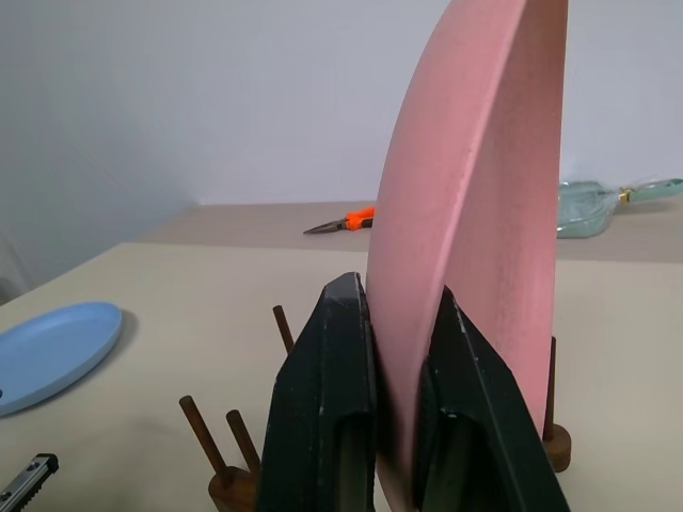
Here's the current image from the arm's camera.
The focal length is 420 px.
How far off is pixel column 487, row 82 from whoever took this picture?
Options: 113 millimeters | 63 millimeters
Answer: 63 millimeters
How long would a straight line from pixel column 487, row 82 to pixel column 489, row 371 be?
Options: 26 millimeters | 16 millimeters | 43 millimeters | 9 millimeters
Answer: 43 millimeters
Which one is less deep in the scene, pixel column 400, row 410 or pixel column 108, row 321?
Options: pixel column 108, row 321 | pixel column 400, row 410
Answer: pixel column 400, row 410
Estimate the camera's range to pixel column 458, row 208.
Options: 62 millimeters | 152 millimeters | 97 millimeters
Answer: 62 millimeters
Report the depth value at pixel column 380, row 271.
Options: 69 millimeters | 39 millimeters | 121 millimeters | 212 millimeters
Answer: 69 millimeters
What is the Euclidean distance between pixel column 443, row 111 and pixel column 108, row 321?
Options: 350 millimeters | 580 millimeters
Answer: 580 millimeters
I want to know how far pixel column 443, row 111 is from the camera.
Options: 150 millimeters | 43 millimeters | 99 millimeters | 65 millimeters
Answer: 65 millimeters
